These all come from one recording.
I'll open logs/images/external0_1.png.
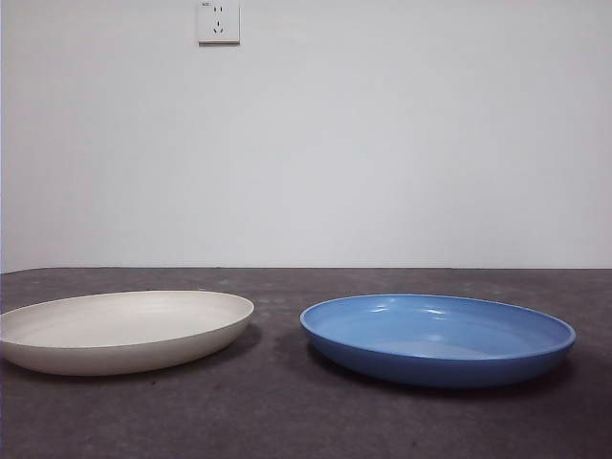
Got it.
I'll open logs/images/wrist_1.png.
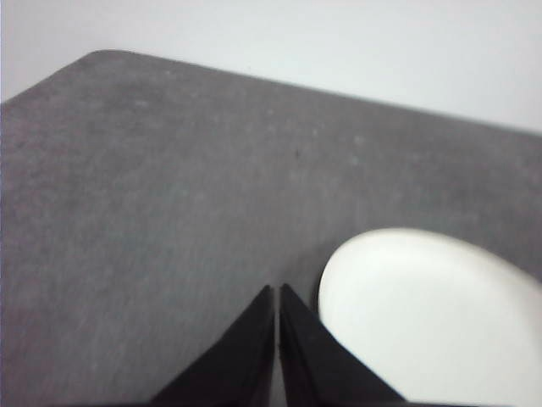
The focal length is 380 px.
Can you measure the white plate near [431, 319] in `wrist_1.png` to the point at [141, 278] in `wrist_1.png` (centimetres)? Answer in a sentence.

The Euclidean distance from the white plate near [431, 319] in `wrist_1.png` to the point at [141, 278] in `wrist_1.png` measures 22.0 centimetres.

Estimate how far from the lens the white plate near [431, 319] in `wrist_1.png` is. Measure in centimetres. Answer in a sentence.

The image puts the white plate near [431, 319] in `wrist_1.png` at a depth of 30.0 centimetres.

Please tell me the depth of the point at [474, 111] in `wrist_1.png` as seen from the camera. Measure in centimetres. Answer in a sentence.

The range from the camera to the point at [474, 111] in `wrist_1.png` is 74.5 centimetres.

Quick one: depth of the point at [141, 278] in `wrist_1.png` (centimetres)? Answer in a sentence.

The point at [141, 278] in `wrist_1.png` is at a depth of 27.5 centimetres.

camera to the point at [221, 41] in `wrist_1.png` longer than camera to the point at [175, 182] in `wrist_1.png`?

Yes.

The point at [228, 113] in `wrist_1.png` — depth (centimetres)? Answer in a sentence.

Measured from the camera, the point at [228, 113] in `wrist_1.png` is 55.5 centimetres away.

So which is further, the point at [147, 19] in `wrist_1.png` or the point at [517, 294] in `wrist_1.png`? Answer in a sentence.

Of the point at [147, 19] in `wrist_1.png` and the point at [517, 294] in `wrist_1.png`, the one farther from the camera is the point at [147, 19] in `wrist_1.png`.

